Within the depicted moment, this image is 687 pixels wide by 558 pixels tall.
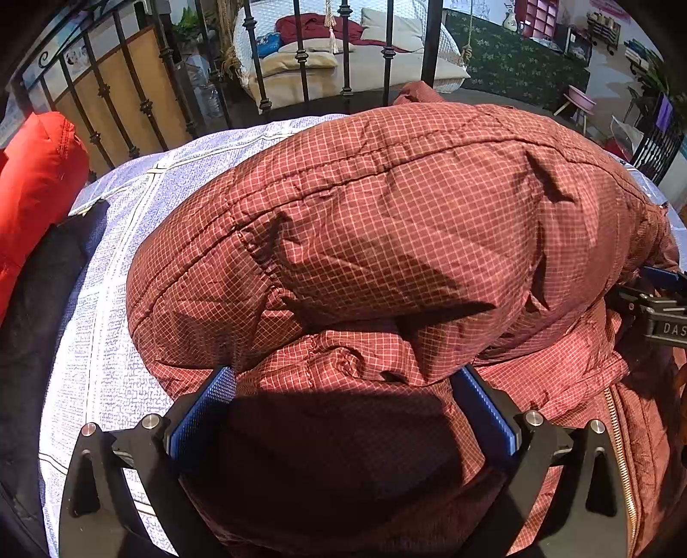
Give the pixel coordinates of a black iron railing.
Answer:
[300, 56]

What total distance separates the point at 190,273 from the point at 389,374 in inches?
3.06

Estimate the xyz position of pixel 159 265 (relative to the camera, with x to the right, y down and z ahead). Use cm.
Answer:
(-6.9, -0.9, 8.2)

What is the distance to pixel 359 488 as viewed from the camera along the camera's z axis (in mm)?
80

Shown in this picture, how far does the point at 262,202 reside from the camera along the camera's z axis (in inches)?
2.87

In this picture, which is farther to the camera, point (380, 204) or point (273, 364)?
point (273, 364)

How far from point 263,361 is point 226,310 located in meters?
0.031

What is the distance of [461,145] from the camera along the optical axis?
6.4 centimetres

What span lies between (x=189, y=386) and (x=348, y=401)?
2.84 inches

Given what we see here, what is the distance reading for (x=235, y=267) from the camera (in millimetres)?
79

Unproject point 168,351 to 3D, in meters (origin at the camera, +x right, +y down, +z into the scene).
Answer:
(-0.075, 0.027, 0.094)

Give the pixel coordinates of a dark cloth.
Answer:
[38,308]

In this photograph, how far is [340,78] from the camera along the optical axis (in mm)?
890

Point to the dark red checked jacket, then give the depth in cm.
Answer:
(386,240), 6.7 cm

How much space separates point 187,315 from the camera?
0.082m

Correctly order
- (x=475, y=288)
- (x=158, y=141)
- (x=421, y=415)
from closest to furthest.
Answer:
(x=475, y=288) < (x=421, y=415) < (x=158, y=141)

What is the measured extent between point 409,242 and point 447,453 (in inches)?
3.21

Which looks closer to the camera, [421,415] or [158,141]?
[421,415]

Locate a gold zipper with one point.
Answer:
(620, 446)

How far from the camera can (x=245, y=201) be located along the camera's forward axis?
0.074 metres

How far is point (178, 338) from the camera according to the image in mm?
89
